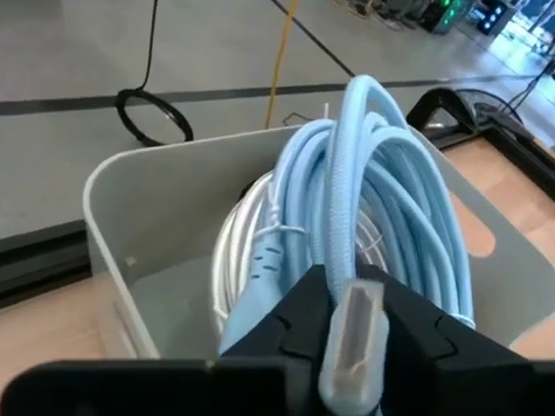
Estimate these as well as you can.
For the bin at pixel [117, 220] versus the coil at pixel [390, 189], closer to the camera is the bin.
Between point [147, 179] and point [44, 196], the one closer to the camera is point [147, 179].
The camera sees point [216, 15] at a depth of 245 cm.
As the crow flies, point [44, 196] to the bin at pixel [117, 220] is 121 cm.
